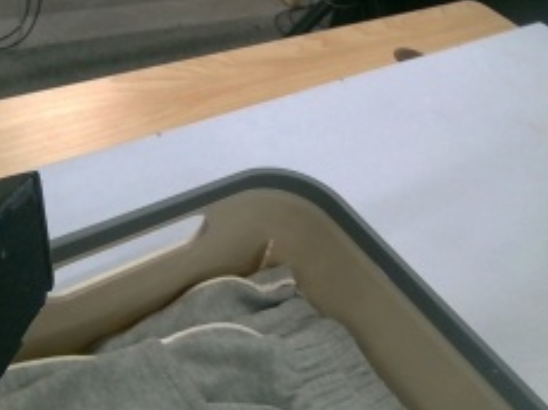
Which one's further back, point (402,209) or point (390,13)? Answer: point (390,13)
Which one is less deep in the scene, point (283,10) or point (55,197)? Answer: point (55,197)
i need the depth for point (342,171)
(Unit: cm) Roughly is fine. Answer: 41 centimetres
the depth at point (188,321)? (Unit: cm) Roughly is fine. Answer: 27 centimetres
